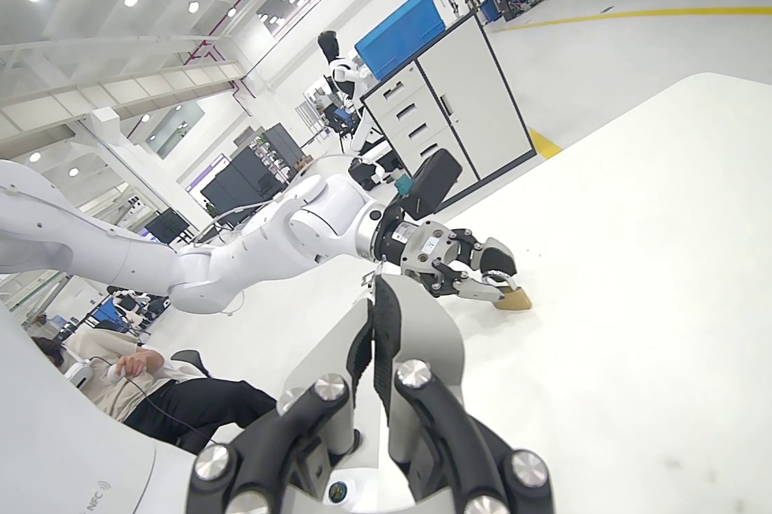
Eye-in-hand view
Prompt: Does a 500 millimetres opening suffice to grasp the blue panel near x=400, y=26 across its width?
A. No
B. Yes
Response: B. Yes

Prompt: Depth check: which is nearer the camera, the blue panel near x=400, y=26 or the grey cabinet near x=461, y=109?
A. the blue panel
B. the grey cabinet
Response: A. the blue panel

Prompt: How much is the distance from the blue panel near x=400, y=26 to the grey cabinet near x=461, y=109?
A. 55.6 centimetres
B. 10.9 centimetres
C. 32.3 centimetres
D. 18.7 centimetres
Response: A. 55.6 centimetres

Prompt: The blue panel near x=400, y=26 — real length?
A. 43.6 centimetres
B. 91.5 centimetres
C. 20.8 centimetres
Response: A. 43.6 centimetres

